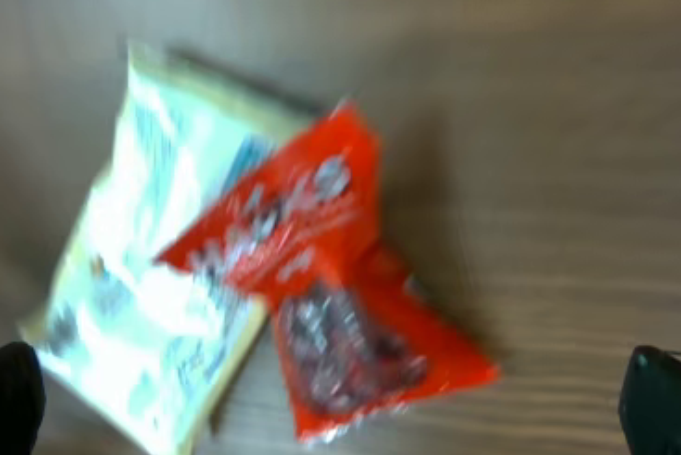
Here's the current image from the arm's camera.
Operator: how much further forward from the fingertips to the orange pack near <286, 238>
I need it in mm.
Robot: I'd say 153 mm.
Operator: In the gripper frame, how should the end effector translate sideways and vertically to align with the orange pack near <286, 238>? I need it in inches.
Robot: To center the orange pack near <286, 238> on the tool axis, the gripper moves 0.8 in to the left and 2.9 in down.
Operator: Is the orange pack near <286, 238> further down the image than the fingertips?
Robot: No.
